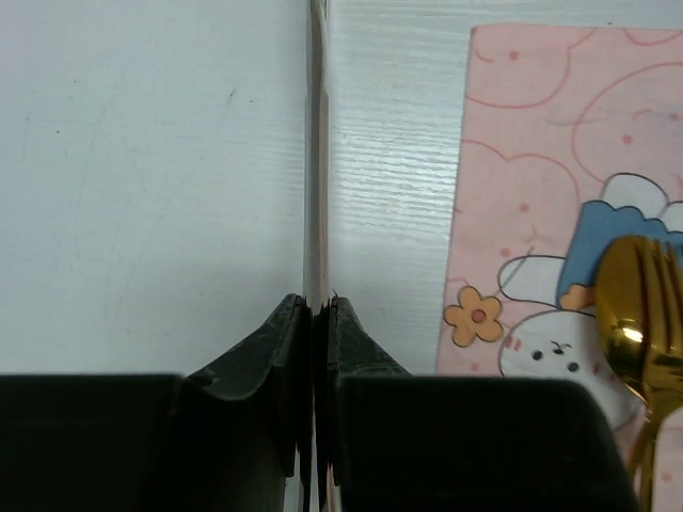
Report the depth value at the pink mat seen at [534, 160]. Answer in cm.
18.0 centimetres

How far do you reckon the pink mat seen at [534, 160] is from the point at [196, 233], in cm?
15.2 centimetres

Which sits further from the lens, the point at [540, 123] or the point at [236, 378]?
The point at [540, 123]

Distance of the point at [486, 313] from the lens, in cm?
18.3 centimetres

Tell me the distance between the camera and the point at [255, 175]. Answer in cm.
18.8 centimetres

Distance of the point at [598, 341] relative to the point at [236, 378], in cm?
16.9 centimetres

Say the depth of the point at [196, 233]. Answer in cm.
19.1 centimetres

How much more distant from the viewpoint is the point at [598, 341] than the point at [380, 382], in cm?
14.6 centimetres

